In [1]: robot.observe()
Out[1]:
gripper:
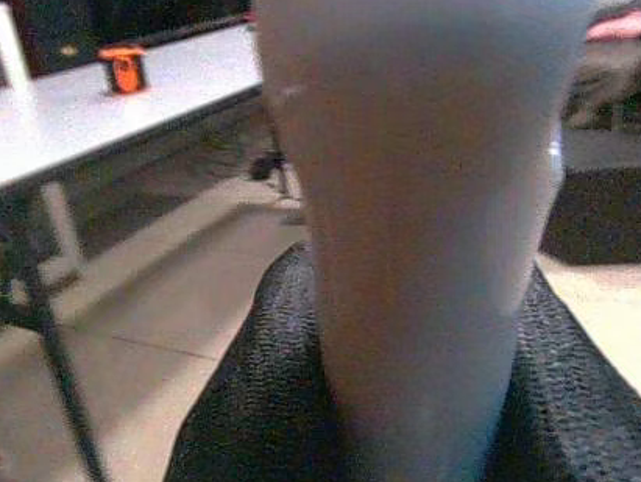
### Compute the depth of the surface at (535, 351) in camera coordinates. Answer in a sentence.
The surface at (535, 351) lies at roughly 6.6 cm from the camera.

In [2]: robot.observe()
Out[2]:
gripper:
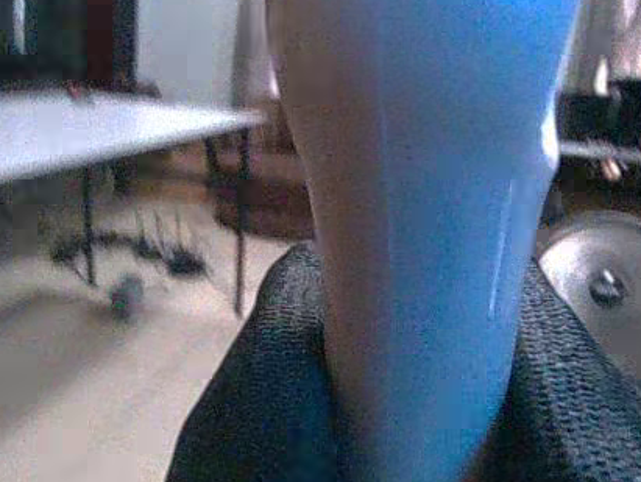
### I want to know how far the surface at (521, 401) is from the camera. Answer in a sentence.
The depth of the surface at (521, 401) is 6.5 cm.

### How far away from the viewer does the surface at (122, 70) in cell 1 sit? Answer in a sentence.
Along the camera's viewing axis, the surface at (122, 70) in cell 1 is 119.3 cm out.

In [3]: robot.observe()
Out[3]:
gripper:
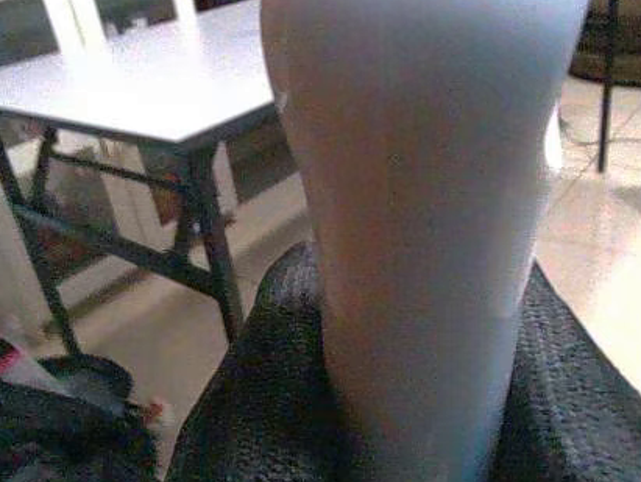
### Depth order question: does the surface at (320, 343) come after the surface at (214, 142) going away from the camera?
nope

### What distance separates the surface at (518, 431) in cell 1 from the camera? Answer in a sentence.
The scene depth at the surface at (518, 431) in cell 1 is 6.2 cm.

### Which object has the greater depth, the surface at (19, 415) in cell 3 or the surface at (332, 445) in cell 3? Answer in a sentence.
Checking the surface at (19, 415) in cell 3 against the surface at (332, 445) in cell 3, the farther from the camera turns out to be the surface at (19, 415) in cell 3.

